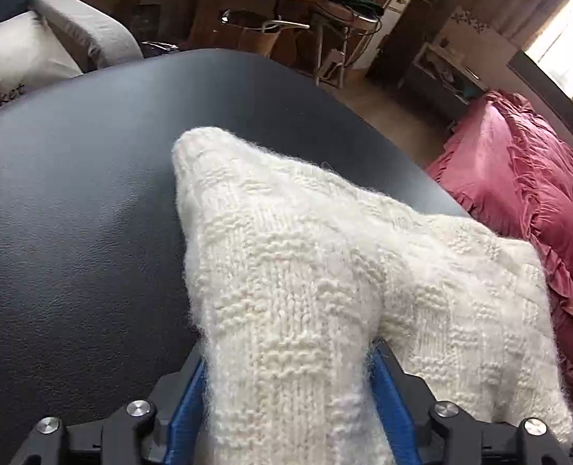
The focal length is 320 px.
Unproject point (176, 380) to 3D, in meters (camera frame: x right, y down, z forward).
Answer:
(-0.033, 0.043, 0.084)

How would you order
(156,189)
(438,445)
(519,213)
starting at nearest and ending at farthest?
(438,445)
(156,189)
(519,213)

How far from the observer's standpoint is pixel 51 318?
0.136 m

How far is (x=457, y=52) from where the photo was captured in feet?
5.975

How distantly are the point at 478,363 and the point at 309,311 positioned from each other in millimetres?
97

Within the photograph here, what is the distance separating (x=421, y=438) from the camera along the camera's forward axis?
63mm

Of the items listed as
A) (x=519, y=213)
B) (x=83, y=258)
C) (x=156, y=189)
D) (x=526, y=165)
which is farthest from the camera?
(x=526, y=165)

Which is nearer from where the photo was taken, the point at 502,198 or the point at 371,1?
the point at 502,198

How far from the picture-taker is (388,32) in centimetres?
165.3

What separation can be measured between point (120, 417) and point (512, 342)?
7.10 inches

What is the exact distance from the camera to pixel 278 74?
382 mm

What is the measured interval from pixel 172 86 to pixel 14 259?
22.5 cm

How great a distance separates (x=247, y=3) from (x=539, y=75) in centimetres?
209.8

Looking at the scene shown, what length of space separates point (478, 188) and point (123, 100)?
682mm

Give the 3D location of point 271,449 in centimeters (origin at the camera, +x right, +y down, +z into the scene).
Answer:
(-0.4, 5.8, 7.2)

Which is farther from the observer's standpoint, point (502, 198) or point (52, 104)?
point (502, 198)

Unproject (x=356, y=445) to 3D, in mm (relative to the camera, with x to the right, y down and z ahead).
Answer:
(21, 62, 78)

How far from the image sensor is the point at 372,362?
98 mm

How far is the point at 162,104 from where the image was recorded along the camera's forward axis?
0.880ft

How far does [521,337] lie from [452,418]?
0.379 feet

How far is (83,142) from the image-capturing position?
0.693 ft

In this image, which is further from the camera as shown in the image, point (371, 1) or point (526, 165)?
point (371, 1)

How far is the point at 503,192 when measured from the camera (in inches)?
25.04
